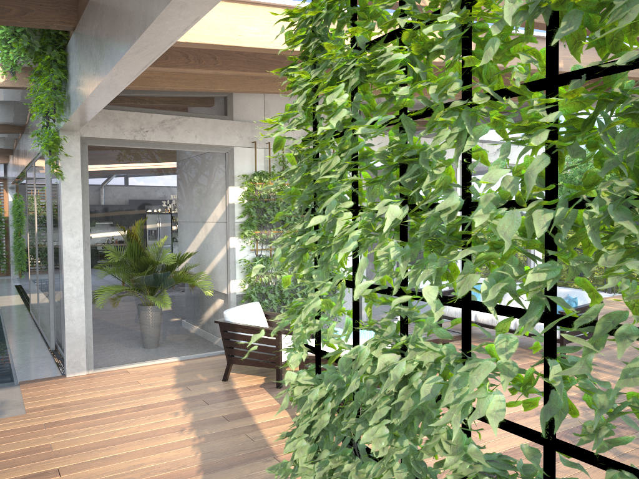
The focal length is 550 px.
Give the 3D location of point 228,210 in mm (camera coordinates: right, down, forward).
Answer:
(-1158, -370, 7060)

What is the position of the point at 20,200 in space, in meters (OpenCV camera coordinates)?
(-8.51, -1.11, 15.73)

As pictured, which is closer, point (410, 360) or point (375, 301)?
point (410, 360)

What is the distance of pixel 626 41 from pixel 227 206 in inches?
250

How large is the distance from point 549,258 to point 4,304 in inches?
507

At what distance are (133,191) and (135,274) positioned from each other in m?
0.97

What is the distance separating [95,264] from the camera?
6.27 m

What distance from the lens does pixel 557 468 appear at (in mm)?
3786

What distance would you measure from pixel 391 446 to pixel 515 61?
242 inches

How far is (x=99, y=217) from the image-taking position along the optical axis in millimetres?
6283

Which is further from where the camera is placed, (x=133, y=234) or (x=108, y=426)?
(x=133, y=234)

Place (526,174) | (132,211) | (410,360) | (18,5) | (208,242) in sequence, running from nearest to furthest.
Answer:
1. (526,174)
2. (410,360)
3. (18,5)
4. (132,211)
5. (208,242)

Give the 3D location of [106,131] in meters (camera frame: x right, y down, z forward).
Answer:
(-2.40, -1.22, 6.24)

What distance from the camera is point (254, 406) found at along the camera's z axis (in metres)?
5.10

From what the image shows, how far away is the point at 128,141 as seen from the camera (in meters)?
6.38

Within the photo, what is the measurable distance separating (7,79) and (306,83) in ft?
22.1

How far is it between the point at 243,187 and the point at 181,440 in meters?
3.49

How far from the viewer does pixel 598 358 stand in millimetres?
6681

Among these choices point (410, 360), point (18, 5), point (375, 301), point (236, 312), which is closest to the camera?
point (410, 360)

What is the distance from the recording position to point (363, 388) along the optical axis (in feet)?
4.46

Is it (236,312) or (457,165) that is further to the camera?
(236,312)

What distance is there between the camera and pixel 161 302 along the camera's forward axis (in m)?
6.67

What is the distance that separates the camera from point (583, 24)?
964 mm
